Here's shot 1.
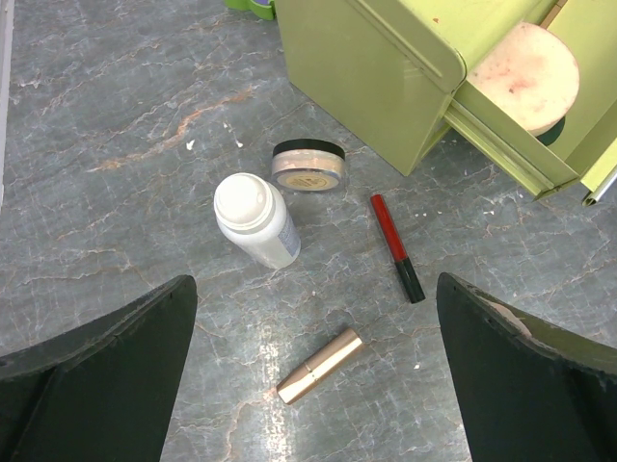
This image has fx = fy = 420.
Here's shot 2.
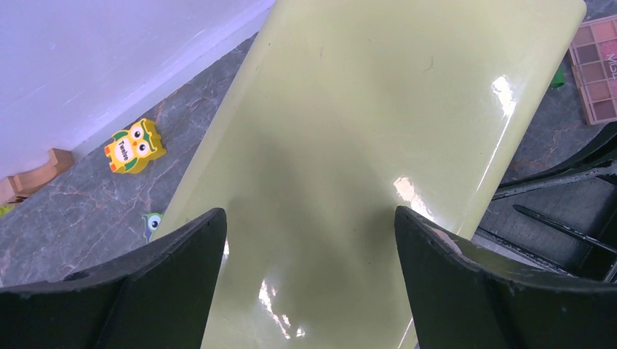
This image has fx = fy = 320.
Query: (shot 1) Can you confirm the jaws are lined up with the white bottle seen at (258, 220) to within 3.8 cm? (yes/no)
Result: No.
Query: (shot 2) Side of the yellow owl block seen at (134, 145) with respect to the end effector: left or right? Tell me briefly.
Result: Confirmed: left.
